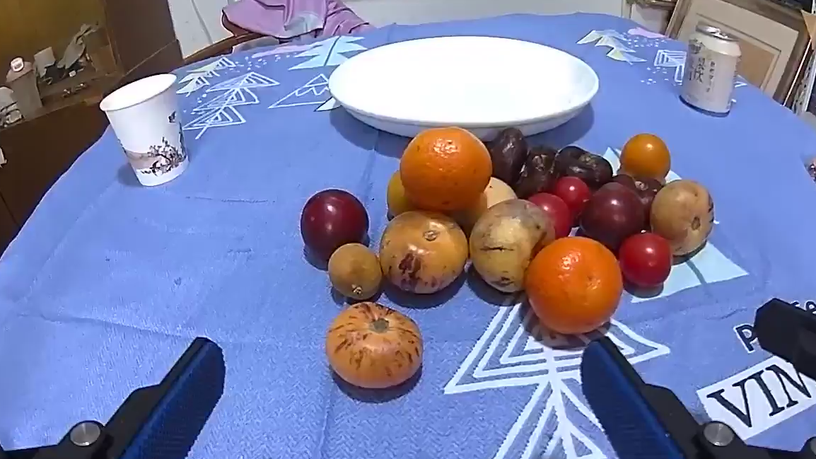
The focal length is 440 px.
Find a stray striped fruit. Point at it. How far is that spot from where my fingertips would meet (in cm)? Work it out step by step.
Where the fingertips would meet: at (400, 334), depth ≈ 13.1 cm
Stray striped fruit: at (375, 344), depth ≈ 16.8 cm
Ahead = object depth - fingertip depth = 16.8 - 13.1 = 3.7 cm
Right of the fingertips ≈ -1.0 cm
Down from the fingertips ≈ 1.4 cm
Straight-line distance = sqrt(ahead^2 + right^2 + down^2) = sqrt(3.7^2 + (-1.0)^2 + 1.4^2) = 4.1 cm
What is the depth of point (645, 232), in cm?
23.1
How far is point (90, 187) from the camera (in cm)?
34.5
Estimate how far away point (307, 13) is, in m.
1.099
